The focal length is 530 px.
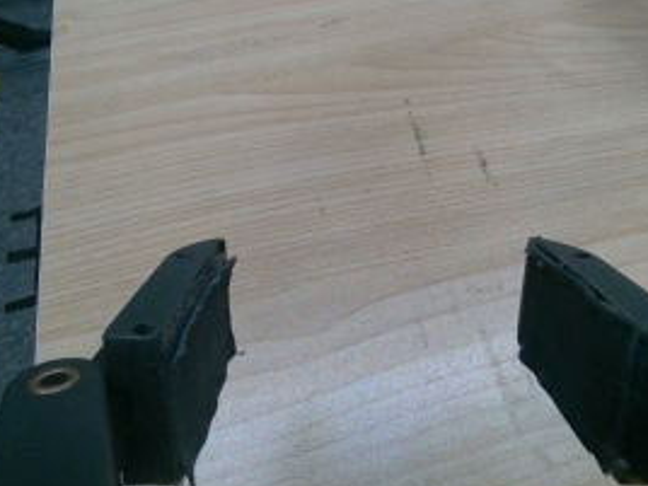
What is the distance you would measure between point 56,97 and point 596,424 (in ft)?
0.778

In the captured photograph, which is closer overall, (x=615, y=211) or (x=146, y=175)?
(x=615, y=211)

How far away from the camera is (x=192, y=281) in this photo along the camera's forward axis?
8.4cm

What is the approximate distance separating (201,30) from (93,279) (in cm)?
12.9

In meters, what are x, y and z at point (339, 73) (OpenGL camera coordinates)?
(0.007, 0.073, -0.226)

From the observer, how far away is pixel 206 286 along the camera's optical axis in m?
0.088

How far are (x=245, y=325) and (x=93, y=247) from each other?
67 mm

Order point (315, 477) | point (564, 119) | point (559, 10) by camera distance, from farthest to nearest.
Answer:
1. point (559, 10)
2. point (564, 119)
3. point (315, 477)

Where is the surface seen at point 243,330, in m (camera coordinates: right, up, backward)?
(-0.027, -0.029, -0.174)

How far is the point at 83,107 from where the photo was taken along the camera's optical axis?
0.741ft

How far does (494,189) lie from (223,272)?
0.130 metres

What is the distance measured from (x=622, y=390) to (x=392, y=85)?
17.1 centimetres

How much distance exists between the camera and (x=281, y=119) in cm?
21.6

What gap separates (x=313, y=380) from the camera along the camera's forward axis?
0.541 ft

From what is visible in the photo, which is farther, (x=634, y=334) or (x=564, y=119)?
(x=564, y=119)

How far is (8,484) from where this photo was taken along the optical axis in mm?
50

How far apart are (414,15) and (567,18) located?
67 millimetres

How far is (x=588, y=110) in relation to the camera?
0.681ft

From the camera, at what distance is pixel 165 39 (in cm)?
24.3

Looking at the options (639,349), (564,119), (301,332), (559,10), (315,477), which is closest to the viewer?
(639,349)

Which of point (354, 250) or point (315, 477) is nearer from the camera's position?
point (315, 477)

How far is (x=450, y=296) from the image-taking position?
0.175 m

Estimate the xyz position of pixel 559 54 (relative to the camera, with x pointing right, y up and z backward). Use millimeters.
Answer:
(100, 80, -222)
